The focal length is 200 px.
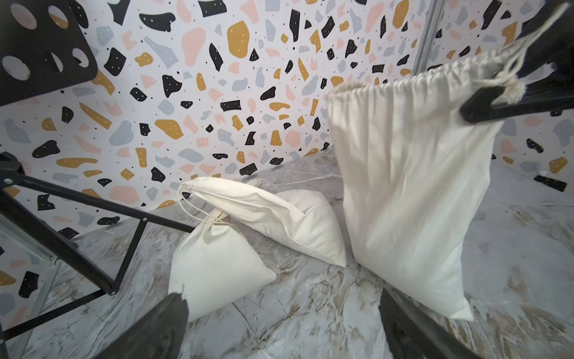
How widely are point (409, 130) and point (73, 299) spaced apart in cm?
61.7

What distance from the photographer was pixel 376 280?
1.198ft

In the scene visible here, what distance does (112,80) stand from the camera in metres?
0.394

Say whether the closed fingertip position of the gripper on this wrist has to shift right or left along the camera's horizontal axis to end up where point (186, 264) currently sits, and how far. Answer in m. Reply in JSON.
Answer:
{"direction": "left", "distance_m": 0.146}

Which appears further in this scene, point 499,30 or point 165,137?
point 499,30

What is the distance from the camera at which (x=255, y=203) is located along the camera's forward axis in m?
0.318

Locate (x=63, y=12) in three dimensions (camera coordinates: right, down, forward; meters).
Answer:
(-0.293, -0.217, 0.268)

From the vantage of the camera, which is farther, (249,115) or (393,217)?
(249,115)

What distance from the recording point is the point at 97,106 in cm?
40.2

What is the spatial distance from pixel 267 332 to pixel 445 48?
2.895 feet

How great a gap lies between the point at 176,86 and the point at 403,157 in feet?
1.536

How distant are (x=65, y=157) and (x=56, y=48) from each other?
251mm

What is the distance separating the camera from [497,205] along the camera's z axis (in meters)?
0.464

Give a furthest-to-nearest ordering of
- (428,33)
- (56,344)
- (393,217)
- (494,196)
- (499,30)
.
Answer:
(428,33) > (499,30) > (494,196) > (56,344) > (393,217)

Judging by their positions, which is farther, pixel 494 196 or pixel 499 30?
pixel 499 30

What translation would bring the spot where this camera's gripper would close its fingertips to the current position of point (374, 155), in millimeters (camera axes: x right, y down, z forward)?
(106, -84, 140)

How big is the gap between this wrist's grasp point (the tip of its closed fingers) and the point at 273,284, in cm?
30.6

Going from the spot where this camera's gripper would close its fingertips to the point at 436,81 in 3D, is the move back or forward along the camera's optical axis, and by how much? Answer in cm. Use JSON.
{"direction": "forward", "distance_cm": 7.0}

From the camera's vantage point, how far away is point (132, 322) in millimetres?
347

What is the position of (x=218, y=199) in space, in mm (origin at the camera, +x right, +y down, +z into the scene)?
(-98, 19, 302)

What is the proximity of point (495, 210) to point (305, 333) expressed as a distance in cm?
49.6

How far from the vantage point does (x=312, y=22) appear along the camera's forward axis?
1.651 ft

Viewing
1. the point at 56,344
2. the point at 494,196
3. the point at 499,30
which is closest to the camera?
the point at 56,344

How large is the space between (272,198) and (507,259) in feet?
1.484

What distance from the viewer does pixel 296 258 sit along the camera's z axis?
1.337 feet

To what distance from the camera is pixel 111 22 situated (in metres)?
0.357

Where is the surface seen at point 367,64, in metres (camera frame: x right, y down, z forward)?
(0.263, -0.360, 0.630)
